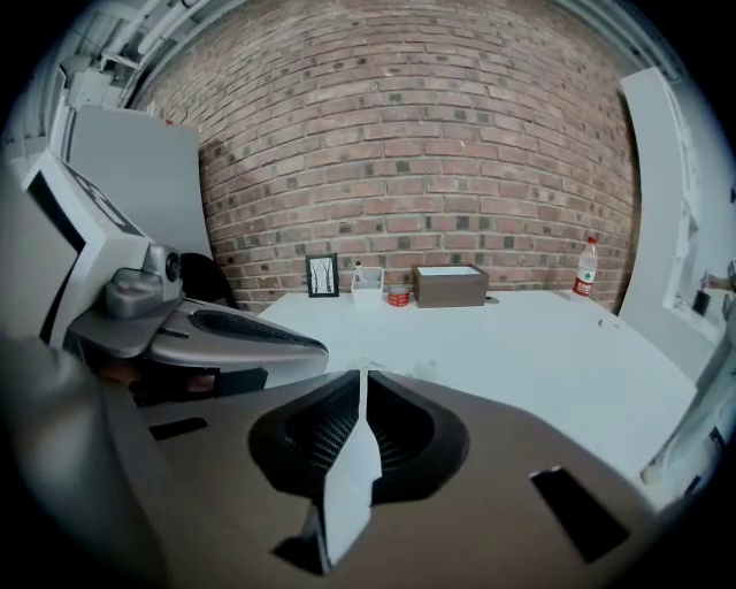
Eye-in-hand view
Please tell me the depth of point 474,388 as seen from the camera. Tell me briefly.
The camera is separated from point 474,388 by 22.8 cm.
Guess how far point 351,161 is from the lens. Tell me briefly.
The range from the camera to point 351,161 is 46.1 cm.
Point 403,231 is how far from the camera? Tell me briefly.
The camera is separated from point 403,231 by 52.4 cm.
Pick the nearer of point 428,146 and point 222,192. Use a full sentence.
Out of point 428,146 and point 222,192, closest to the camera is point 428,146.
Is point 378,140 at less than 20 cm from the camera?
no
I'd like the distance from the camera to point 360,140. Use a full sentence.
The distance from the camera to point 360,140 comes out to 43.2 cm.
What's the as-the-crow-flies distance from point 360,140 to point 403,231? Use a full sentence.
Measured point to point, point 360,140 and point 403,231 are 31.4 cm apart.
